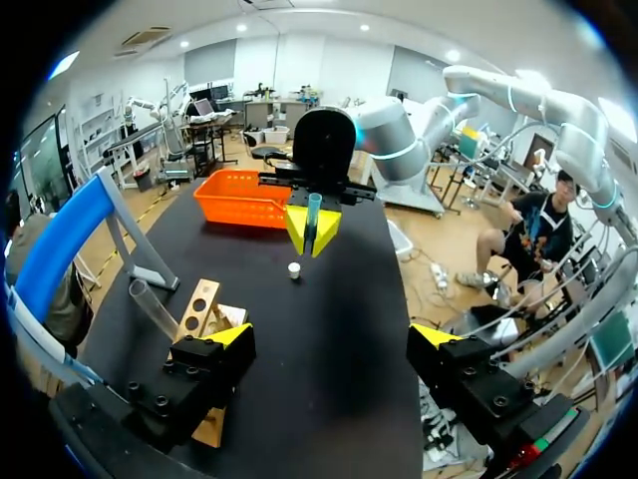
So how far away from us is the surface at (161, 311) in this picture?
The depth is 15.5 cm.
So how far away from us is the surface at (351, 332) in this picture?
The depth is 34.6 cm.
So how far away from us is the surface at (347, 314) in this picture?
The depth is 37.1 cm.
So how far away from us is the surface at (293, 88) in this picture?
The depth is 371.1 cm.
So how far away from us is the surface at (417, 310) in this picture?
The depth is 126.4 cm.
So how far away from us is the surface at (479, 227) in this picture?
The depth is 222.1 cm.
